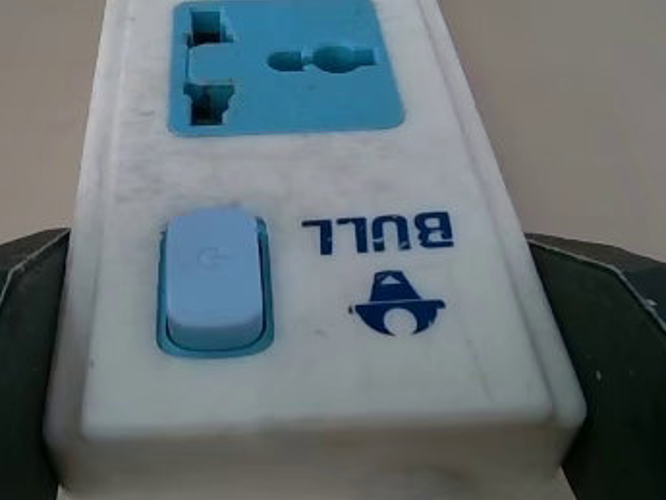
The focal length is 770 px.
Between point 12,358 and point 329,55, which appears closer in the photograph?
point 12,358

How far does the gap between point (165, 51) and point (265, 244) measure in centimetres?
3.9

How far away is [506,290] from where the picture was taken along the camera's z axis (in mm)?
85

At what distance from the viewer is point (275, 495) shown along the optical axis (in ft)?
0.262

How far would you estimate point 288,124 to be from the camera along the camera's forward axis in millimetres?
98

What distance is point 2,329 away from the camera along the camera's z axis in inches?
2.53

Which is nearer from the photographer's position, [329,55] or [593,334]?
[593,334]

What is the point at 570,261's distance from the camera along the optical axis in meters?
0.083

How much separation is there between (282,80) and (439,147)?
0.91 inches

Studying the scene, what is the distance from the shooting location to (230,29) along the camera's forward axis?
11.1 centimetres

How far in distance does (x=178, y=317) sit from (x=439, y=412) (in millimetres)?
27

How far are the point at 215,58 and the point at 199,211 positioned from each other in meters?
0.029

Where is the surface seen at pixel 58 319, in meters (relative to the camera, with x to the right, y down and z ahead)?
(-0.029, 0.007, 0.078)

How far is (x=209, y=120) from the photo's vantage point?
0.334ft

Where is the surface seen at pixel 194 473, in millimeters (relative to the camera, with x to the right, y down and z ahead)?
(-14, 22, 76)

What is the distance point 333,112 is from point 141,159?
0.026 metres

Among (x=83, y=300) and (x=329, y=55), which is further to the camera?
(x=329, y=55)

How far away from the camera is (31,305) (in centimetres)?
7.2

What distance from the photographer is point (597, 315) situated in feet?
0.259

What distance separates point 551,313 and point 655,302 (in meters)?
0.013

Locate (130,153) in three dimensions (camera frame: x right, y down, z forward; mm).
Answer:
(-26, -12, 93)
